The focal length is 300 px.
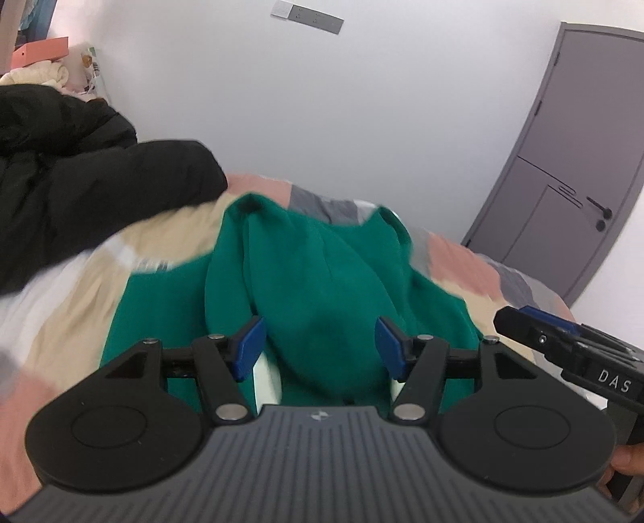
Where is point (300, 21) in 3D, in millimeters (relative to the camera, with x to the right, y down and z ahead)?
(-106, -1145, 1130)

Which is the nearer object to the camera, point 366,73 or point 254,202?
point 254,202

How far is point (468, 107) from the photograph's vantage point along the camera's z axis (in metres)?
1.398

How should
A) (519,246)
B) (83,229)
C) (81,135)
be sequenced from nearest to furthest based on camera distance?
1. (83,229)
2. (81,135)
3. (519,246)

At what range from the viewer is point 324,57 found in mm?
1246

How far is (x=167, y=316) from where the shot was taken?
0.236 meters

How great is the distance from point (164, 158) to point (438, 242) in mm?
522

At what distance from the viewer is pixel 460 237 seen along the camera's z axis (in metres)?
1.880

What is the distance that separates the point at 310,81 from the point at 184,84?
658 mm

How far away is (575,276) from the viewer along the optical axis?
41.20 inches

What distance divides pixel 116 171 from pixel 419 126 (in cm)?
151.5

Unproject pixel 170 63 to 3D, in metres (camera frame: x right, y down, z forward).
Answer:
(-0.788, -0.999, 1.167)

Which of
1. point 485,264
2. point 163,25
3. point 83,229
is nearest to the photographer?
point 83,229

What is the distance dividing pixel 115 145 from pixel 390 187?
143.9 cm

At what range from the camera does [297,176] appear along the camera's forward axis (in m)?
1.593

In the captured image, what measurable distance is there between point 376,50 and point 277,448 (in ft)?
5.316

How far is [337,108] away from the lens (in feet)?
4.597

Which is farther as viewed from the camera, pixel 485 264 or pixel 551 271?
pixel 551 271

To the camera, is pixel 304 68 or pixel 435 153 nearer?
pixel 304 68

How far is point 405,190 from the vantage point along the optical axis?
1673 millimetres

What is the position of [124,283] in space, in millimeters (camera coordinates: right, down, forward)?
(-230, 31, 292)

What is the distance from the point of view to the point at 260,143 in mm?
1475

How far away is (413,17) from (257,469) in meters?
1.730
